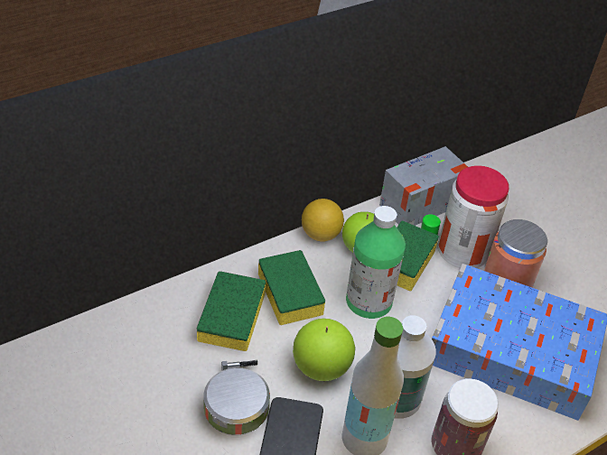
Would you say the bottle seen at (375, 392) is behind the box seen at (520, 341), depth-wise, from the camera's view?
no
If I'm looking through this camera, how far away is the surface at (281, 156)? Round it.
1.74m
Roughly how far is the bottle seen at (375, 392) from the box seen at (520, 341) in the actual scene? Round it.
0.28m
